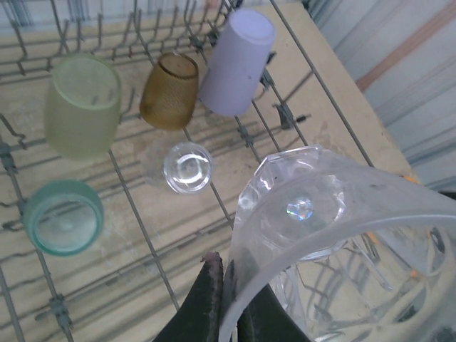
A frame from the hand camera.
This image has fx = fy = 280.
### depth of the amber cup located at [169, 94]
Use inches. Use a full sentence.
In this image, the depth of the amber cup located at [169, 94] is roughly 13.0 inches.

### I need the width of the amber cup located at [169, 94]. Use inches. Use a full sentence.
A gripper closing on the amber cup located at [169, 94] needs an opening of about 2.5 inches.

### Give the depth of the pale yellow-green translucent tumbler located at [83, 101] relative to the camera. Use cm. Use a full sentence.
Along the camera's viewing axis, the pale yellow-green translucent tumbler located at [83, 101] is 25.4 centimeters out.

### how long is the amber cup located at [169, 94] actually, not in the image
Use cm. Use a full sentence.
From one end to the other, the amber cup located at [169, 94] is roughly 9.4 centimeters.

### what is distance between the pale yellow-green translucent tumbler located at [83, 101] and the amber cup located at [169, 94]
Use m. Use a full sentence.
The Euclidean distance from the pale yellow-green translucent tumbler located at [83, 101] to the amber cup located at [169, 94] measures 0.104 meters.

